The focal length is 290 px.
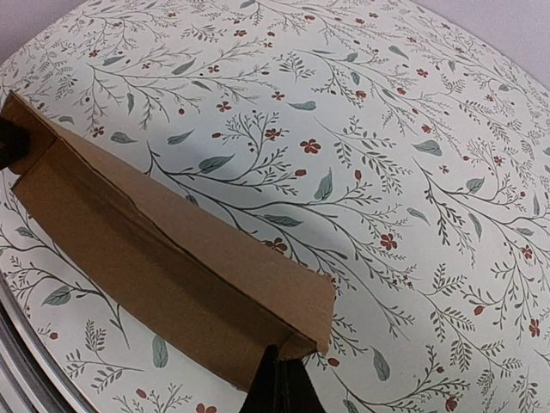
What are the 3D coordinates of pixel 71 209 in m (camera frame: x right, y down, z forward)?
(-0.098, 0.002, 0.117)

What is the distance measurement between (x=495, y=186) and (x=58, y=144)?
0.37 meters

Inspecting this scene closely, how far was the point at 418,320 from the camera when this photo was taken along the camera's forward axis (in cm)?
19.1

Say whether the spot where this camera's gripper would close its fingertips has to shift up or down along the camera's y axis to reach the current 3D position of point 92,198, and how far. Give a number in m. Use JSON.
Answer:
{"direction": "up", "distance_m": 0.056}

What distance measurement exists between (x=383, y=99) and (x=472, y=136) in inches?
4.40

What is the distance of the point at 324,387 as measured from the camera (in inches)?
6.71

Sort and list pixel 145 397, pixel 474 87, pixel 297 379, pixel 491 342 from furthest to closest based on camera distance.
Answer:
pixel 474 87
pixel 491 342
pixel 145 397
pixel 297 379

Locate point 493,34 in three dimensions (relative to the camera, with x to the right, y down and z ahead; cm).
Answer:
(38.9, -30.4, 36.2)

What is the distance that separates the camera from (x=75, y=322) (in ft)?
0.58

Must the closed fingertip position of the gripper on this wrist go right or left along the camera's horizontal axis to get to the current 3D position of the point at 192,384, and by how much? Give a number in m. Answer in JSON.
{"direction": "left", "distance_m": 0.058}

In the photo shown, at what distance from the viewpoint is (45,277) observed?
190 millimetres

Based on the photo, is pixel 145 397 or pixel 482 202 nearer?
pixel 145 397

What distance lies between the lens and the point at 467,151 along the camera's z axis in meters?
0.26

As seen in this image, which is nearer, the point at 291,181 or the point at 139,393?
the point at 139,393

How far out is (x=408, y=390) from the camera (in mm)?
168

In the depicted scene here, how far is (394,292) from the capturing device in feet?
0.66

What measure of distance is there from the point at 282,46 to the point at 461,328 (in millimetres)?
345

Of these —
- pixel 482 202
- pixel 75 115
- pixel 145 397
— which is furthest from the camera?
pixel 75 115

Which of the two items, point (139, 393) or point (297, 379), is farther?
point (139, 393)

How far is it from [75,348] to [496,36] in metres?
0.71

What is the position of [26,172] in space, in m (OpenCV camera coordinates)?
(-0.139, -0.018, 0.121)

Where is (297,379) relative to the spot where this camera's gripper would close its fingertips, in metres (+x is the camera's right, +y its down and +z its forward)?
(0.005, -0.006, -0.023)

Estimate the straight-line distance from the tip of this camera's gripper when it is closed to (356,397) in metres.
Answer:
0.12

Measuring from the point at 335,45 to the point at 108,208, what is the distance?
12.75 inches

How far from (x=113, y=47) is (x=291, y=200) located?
33.0 centimetres

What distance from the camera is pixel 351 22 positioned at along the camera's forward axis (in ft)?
1.16

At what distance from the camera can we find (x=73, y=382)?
15.7 cm
